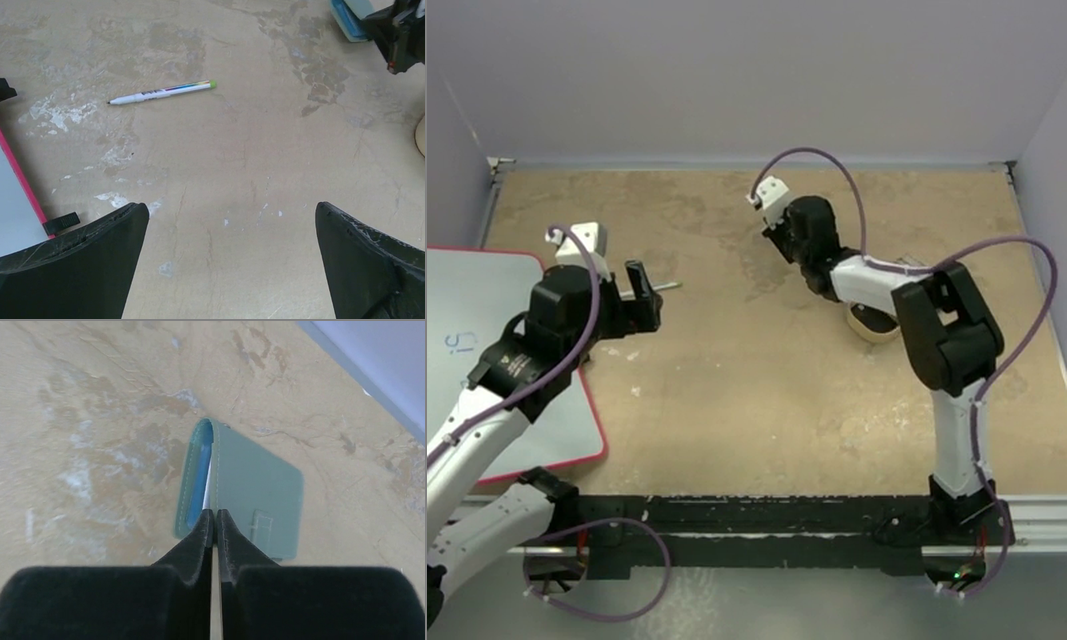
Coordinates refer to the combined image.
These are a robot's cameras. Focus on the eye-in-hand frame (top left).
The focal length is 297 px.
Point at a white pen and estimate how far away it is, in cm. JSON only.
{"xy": [162, 93], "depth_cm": 35.9}
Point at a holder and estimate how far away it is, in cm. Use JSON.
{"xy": [352, 8], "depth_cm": 41.6}
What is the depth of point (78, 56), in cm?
34.6
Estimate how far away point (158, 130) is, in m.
0.356
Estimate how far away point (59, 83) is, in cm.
33.5
